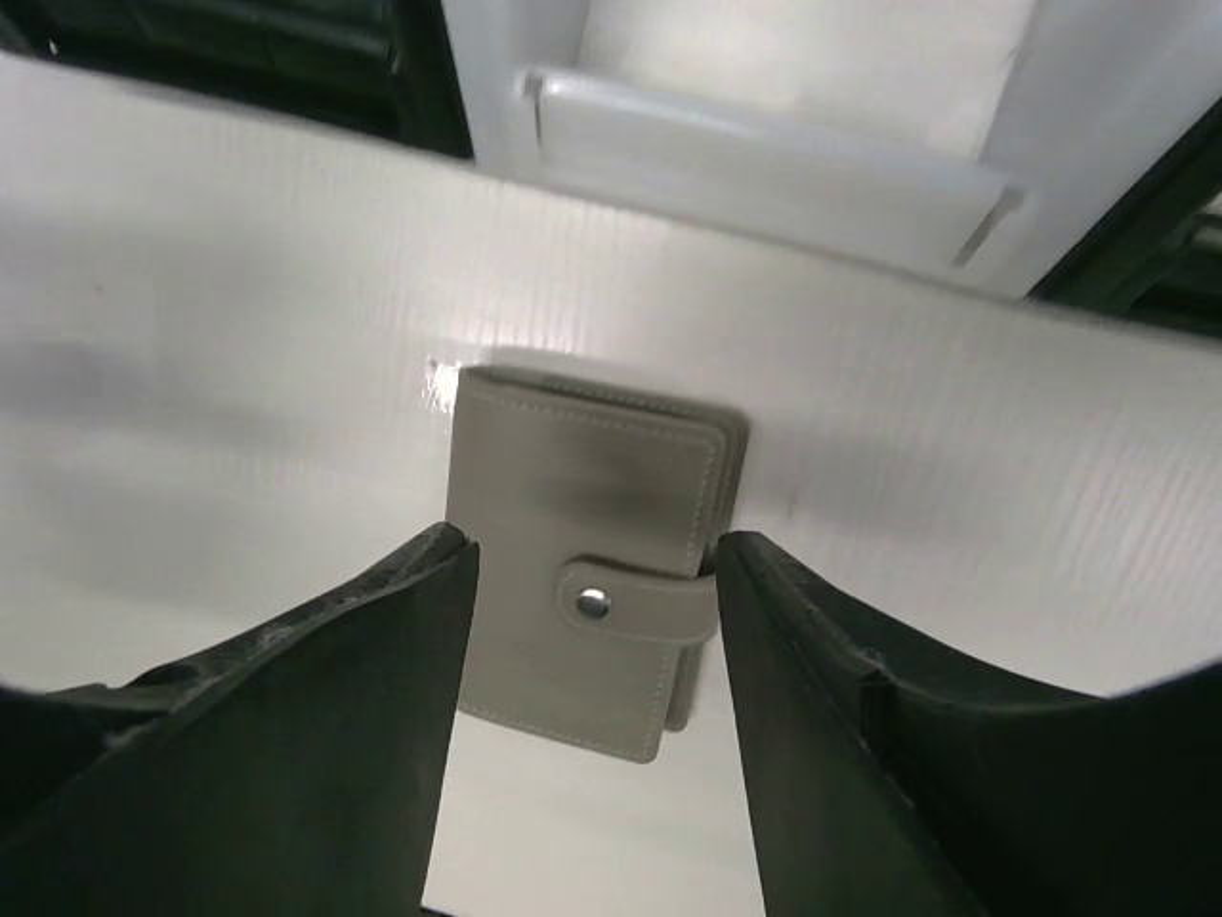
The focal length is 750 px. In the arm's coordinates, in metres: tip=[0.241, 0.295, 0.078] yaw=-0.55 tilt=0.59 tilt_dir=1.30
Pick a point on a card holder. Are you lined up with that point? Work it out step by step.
Card holder: pixel (592, 491)
Spot straight below the gripper: (631, 470)
Gap right in the picture ≈ -0.010 m
Gap up in the picture ≈ -0.006 m
Picture right, in the arm's axes = (cos(yaw), sin(yaw)) = (cos(-0.55), sin(-0.55)) = (0.853, -0.523)
Picture up, in the arm's axes = (-sin(yaw), cos(yaw)) = (0.523, 0.853)
Move = gap right * picture right + gap up * picture up = -0.010 * (0.853, -0.523) + (-0.006) * (0.523, 0.853) = (-0.012, 0.000) m
Goal = tip + move = (0.241, 0.295) + (-0.012, 0.000) = (0.229, 0.295) m
Length of the move = sqrt((-0.012)^2 + 0.000^2) = 0.012 m
Lined up (within 0.02 m)? 0.012 < 0.02, so yes
